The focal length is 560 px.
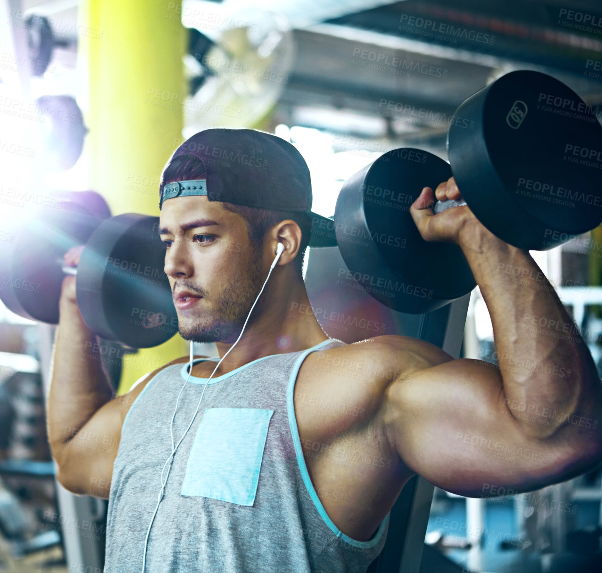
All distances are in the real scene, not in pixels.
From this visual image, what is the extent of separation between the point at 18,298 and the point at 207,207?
2.11 ft

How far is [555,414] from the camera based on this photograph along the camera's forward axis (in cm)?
71

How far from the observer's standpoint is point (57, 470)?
54.7 inches

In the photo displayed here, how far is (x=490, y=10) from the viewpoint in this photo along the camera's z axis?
312 cm

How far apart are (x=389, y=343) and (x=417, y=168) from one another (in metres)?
0.30

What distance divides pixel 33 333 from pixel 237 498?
314 centimetres

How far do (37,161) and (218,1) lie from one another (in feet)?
4.64

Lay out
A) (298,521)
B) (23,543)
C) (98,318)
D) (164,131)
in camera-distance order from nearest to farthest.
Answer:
(298,521) < (98,318) < (164,131) < (23,543)

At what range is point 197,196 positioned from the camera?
43.4 inches

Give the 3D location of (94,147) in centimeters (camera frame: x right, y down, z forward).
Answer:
(-58, -39, 159)

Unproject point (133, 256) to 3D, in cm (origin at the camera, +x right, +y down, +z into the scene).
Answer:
(-38, -7, 126)

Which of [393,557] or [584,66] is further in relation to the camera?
[584,66]

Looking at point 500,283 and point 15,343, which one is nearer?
point 500,283

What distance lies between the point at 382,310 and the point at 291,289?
184 millimetres

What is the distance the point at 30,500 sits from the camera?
102 inches

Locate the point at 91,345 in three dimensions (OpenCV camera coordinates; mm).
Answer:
(-519, 145, 1388)

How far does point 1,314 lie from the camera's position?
146 inches

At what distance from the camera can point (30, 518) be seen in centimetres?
253

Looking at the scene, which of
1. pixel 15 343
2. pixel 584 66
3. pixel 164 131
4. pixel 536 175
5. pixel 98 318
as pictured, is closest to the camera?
pixel 536 175

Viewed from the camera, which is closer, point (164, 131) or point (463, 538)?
point (164, 131)

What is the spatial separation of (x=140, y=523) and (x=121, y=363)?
0.54 m

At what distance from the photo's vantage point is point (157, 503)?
103 cm

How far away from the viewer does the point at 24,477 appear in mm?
2666
